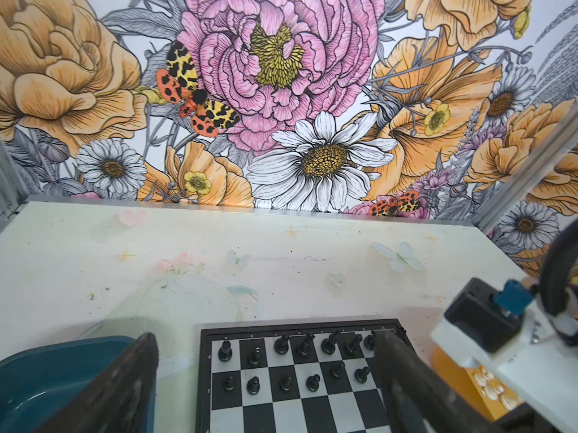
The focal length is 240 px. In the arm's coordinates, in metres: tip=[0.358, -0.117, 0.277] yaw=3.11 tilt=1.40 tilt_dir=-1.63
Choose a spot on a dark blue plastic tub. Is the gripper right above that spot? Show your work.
Dark blue plastic tub: at (23, 375)
Where the gripper would land: below the picture
Offset right in the picture ≈ -0.209 m
Offset up in the picture ≈ 0.062 m
Picture right, in the arm's axes = (cos(yaw), sin(yaw)) = (cos(3.11), sin(3.11)) = (-1.000, 0.032)
Picture up, in the arm's axes = (-sin(yaw), cos(yaw)) = (-0.032, -1.000)
Move = offset right × picture right + offset up × picture up = -0.209 × (-1.000, 0.032) + 0.062 × (-0.032, -1.000) = (0.207, -0.069) m
Target = tip + move = (0.358, -0.117) + (0.207, -0.069) = (0.565, -0.186) m
Length of the move = √(0.207² + (-0.069)²) = 0.218 m
Lined up (within 0.02 m)? 0.218 ≥ 0.02, so no
